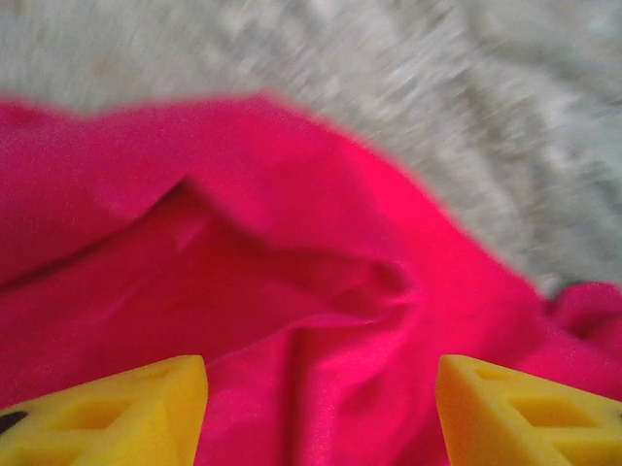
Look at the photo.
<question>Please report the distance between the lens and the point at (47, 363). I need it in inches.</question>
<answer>I'd estimate 5.1in.</answer>
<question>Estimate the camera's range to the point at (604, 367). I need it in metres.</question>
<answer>It's roughly 0.237m from the lens.</answer>
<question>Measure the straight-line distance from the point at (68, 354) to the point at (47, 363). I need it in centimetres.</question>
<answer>The distance is about 0.6cm.</answer>
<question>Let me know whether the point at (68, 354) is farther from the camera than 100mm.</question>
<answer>yes</answer>
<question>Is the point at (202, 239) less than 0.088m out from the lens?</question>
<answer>no</answer>
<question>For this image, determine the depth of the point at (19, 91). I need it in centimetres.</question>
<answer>14.1cm or so.</answer>
